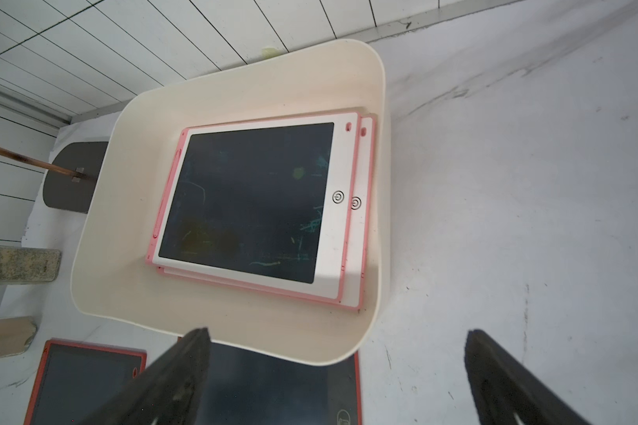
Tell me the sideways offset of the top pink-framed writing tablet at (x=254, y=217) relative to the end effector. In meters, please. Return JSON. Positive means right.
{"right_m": -0.097}

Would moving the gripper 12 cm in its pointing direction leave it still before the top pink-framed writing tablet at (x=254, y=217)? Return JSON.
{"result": true}

